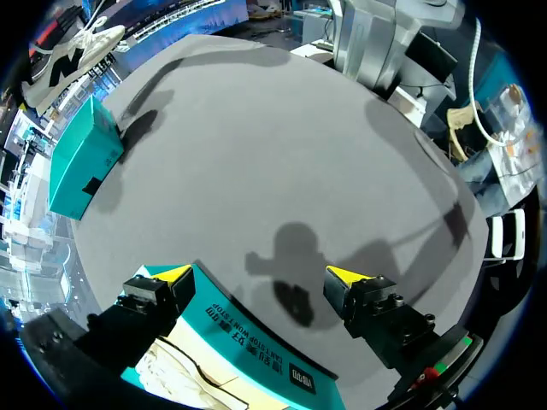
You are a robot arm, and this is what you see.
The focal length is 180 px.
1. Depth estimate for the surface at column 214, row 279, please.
28.7 centimeters.
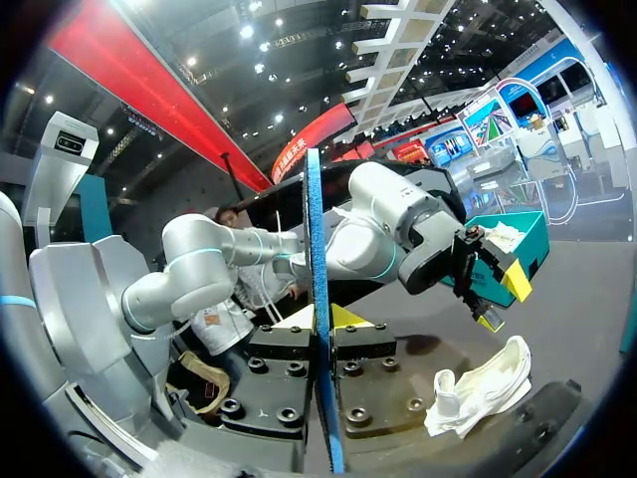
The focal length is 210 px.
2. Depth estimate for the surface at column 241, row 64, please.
358.3 centimeters.
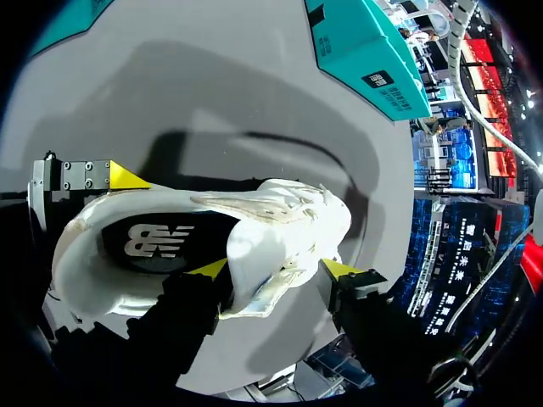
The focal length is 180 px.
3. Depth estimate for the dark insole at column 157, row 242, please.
11.5 centimeters.
